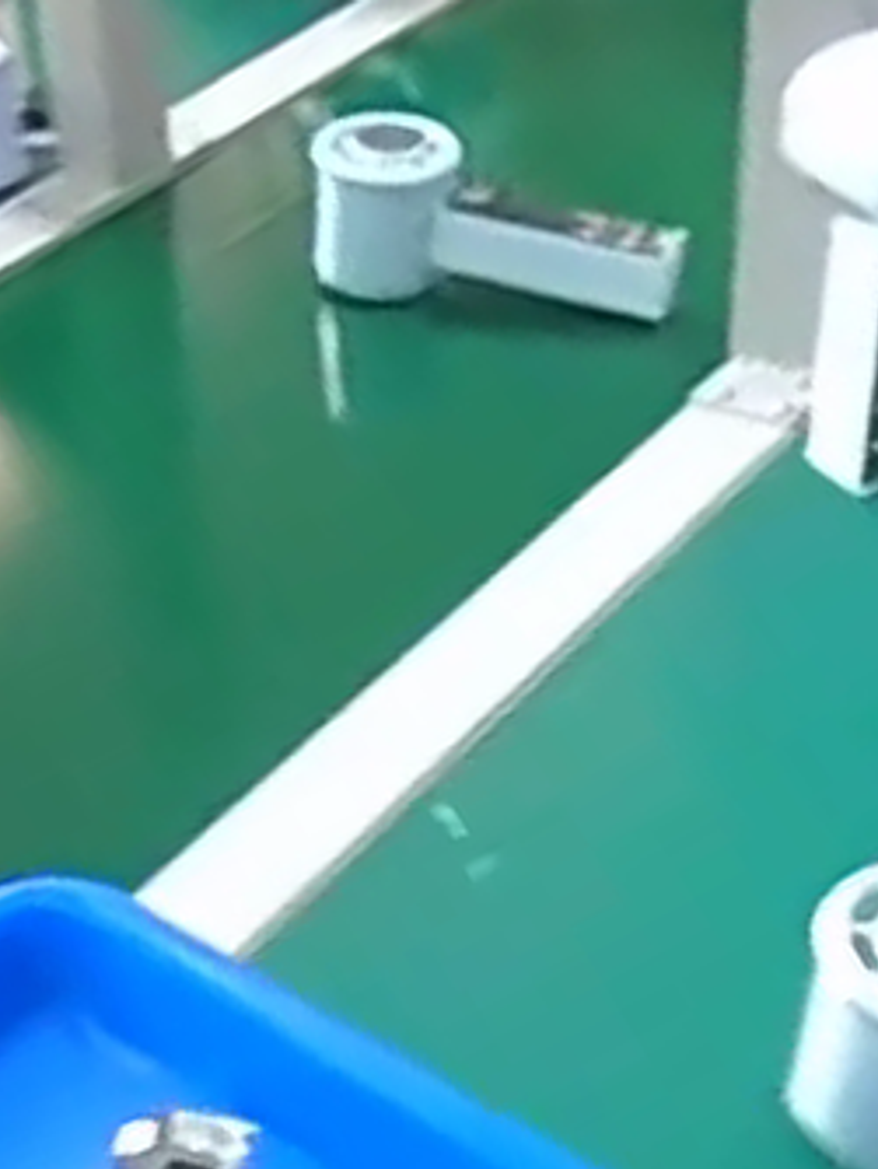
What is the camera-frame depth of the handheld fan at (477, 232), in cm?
93.6
